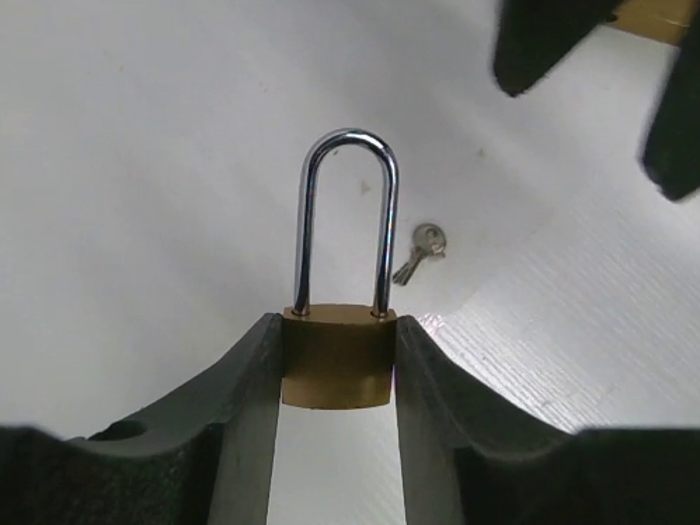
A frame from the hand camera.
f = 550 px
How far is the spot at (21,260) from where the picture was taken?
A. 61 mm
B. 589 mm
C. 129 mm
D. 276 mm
D. 276 mm
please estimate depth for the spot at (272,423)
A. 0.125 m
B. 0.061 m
A. 0.125 m
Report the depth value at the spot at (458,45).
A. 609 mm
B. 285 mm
B. 285 mm
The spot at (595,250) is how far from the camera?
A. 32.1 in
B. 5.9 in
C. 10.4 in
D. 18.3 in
C. 10.4 in
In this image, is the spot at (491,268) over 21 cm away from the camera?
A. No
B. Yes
B. Yes
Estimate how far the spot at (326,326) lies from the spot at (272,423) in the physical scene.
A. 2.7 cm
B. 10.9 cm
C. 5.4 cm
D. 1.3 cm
A. 2.7 cm
